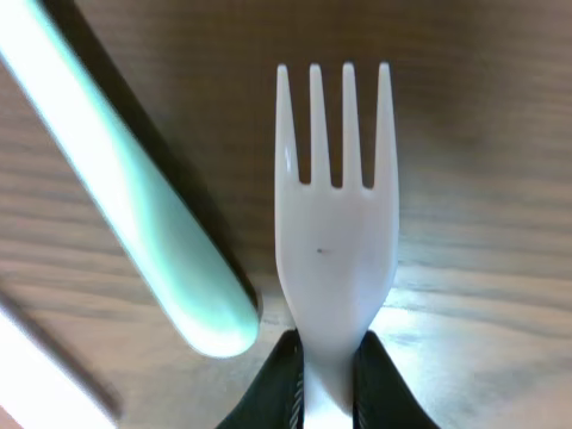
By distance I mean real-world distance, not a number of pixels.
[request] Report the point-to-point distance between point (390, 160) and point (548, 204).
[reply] 0.046m.
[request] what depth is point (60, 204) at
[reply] 0.108m.
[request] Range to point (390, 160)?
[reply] 0.092m.
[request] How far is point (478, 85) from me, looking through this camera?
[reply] 0.087m.
